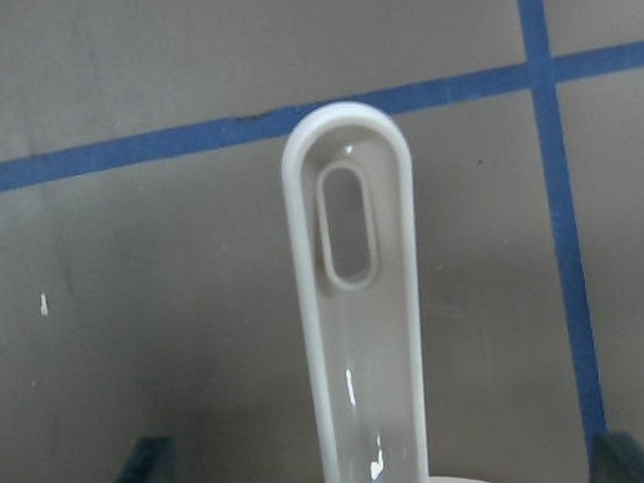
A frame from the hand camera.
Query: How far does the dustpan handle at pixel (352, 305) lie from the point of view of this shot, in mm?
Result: 187 mm
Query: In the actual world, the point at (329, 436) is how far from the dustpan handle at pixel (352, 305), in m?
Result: 0.042 m
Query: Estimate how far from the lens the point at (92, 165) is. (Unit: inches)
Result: 9.9 in
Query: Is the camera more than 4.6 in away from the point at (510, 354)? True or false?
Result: true
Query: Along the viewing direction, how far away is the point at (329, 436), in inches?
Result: 7.9 in
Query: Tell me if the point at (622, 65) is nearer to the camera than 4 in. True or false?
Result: false
